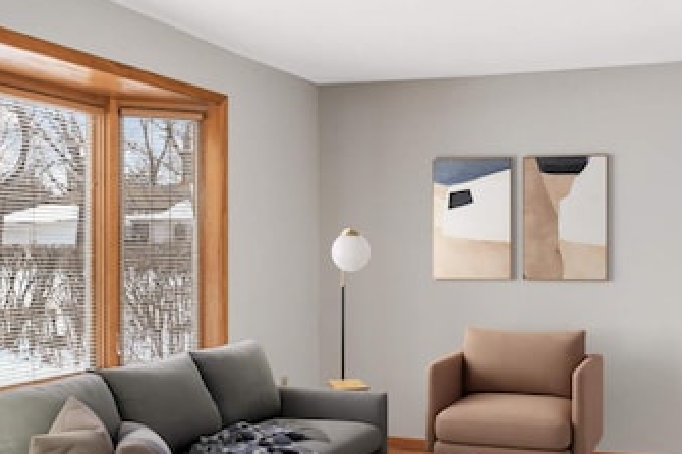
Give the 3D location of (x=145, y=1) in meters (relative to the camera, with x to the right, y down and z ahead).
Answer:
(-0.91, -1.07, 4.33)

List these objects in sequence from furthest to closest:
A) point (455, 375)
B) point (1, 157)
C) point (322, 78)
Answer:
point (322, 78)
point (455, 375)
point (1, 157)

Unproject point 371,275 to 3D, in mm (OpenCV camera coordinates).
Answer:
(219, 343, 6117)

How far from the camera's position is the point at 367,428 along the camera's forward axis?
449 centimetres

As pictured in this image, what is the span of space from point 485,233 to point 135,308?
2.26 m

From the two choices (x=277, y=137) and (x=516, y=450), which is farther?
(x=277, y=137)

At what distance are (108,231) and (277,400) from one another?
128 centimetres

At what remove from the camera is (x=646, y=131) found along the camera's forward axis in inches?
209

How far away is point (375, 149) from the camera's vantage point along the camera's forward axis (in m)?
6.13

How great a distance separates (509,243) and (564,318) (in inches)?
24.1

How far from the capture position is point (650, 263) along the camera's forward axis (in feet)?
17.3

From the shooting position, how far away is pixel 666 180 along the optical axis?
5243 mm

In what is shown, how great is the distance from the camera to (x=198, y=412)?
4.12m

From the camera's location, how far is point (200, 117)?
524 cm

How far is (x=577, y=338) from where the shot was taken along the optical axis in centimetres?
509

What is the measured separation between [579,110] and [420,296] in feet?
5.38

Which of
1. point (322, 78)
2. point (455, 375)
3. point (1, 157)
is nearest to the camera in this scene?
point (1, 157)

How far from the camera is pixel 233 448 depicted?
12.8 feet

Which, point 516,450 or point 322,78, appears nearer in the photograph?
point 516,450

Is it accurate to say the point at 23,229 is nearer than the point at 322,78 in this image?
Yes

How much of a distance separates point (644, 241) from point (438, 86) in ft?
5.72

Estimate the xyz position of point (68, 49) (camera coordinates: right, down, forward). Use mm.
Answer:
(-1196, -783, 4081)

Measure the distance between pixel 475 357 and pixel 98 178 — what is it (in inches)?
94.5
